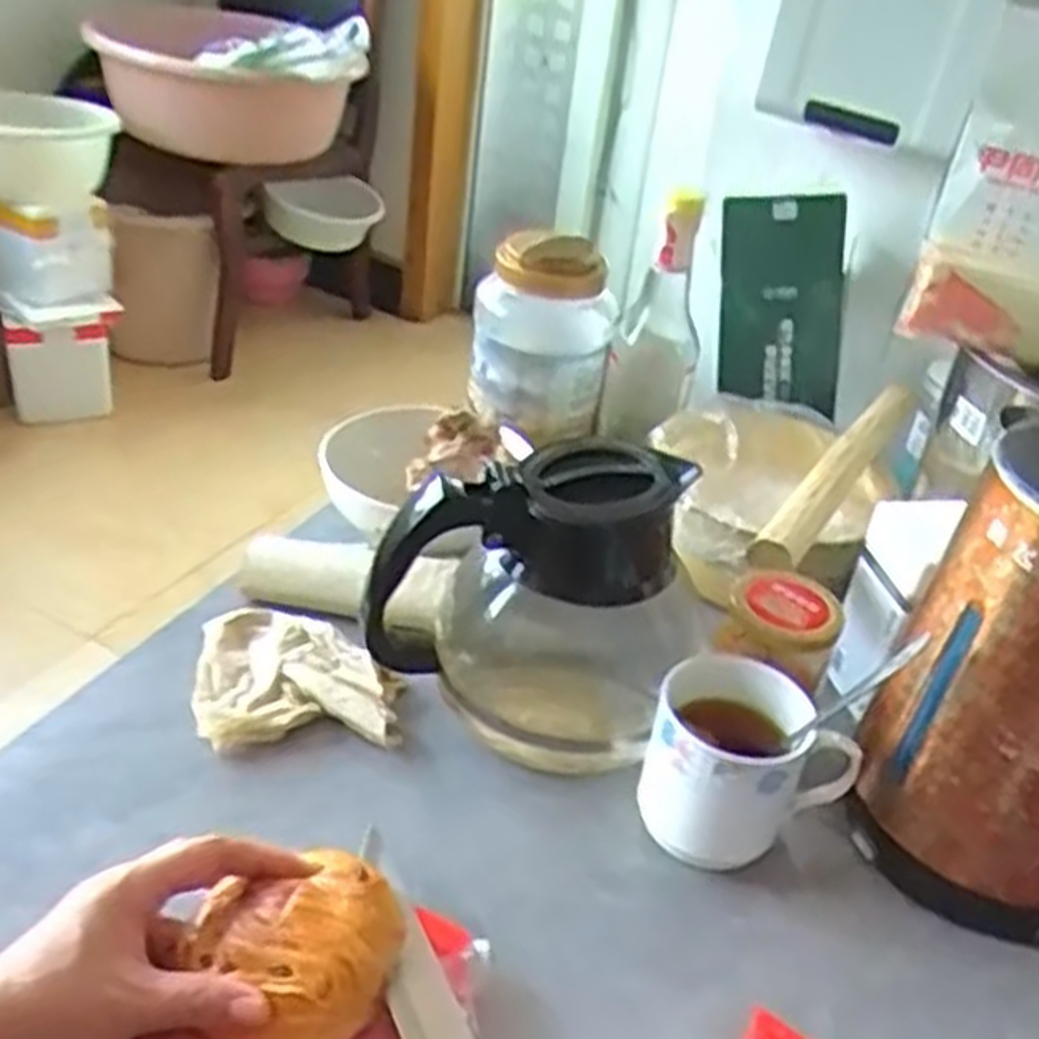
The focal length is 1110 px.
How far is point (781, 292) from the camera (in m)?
0.876
